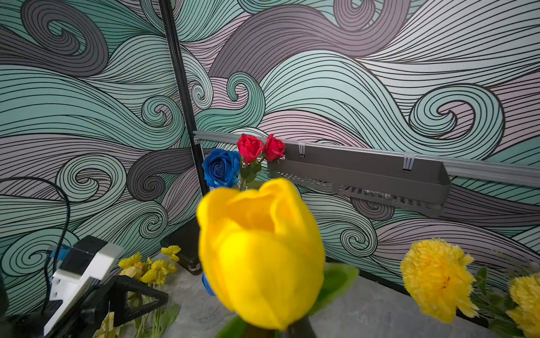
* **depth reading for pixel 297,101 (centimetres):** 58.2
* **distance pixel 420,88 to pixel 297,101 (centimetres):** 30.1
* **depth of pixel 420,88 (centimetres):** 42.7
